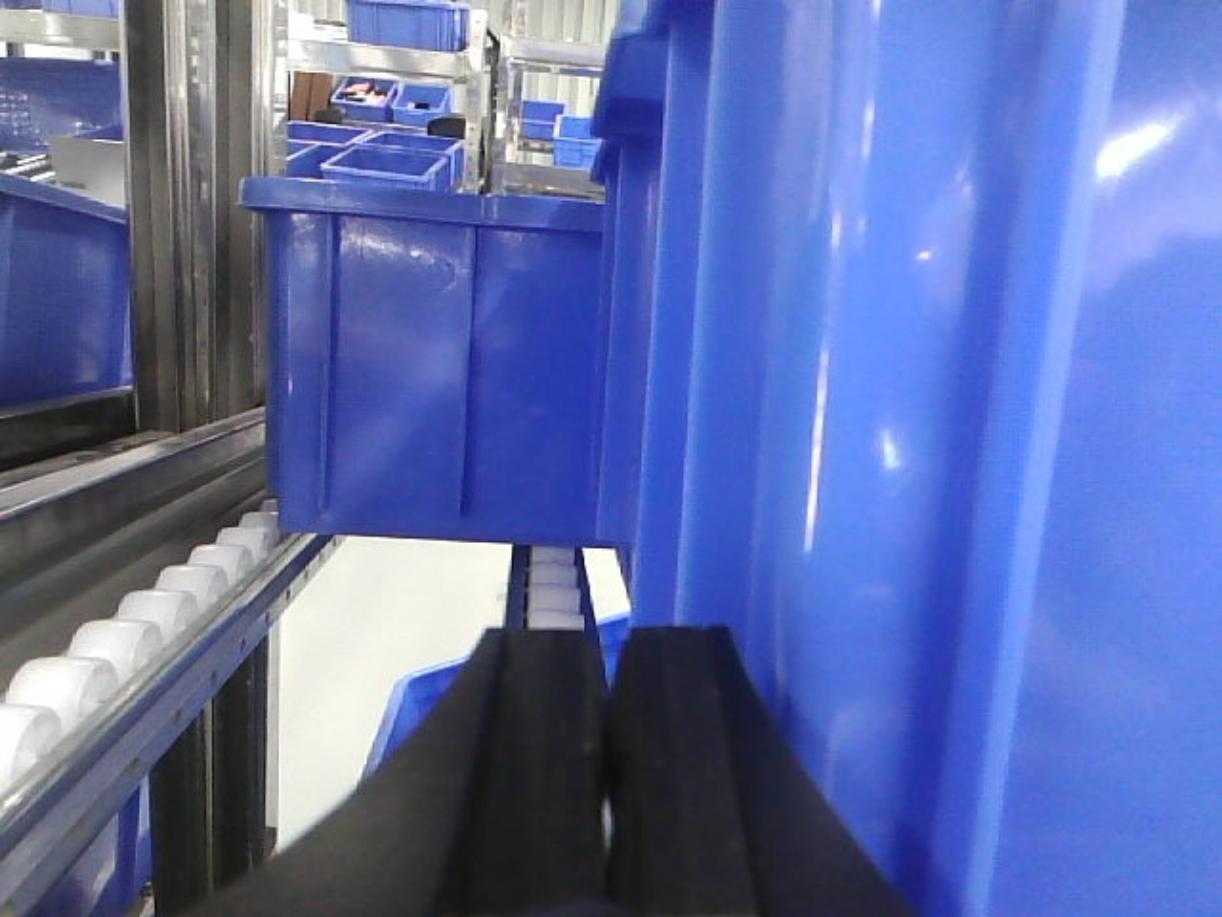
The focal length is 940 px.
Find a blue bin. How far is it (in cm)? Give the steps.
Pixel: (434, 390)
Edge pixels: (413, 534), (426, 193)
Size in pixels = sqrt((426 - 413)^2 + (534 - 193)^2) = 341 px
Physical size: about 18.8 cm
Distance = focal length * physical size / size in pixels = 940 * 18.8 / 341 = 51.8 cm
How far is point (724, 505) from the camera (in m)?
0.150
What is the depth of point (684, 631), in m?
0.115
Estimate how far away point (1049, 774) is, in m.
0.129
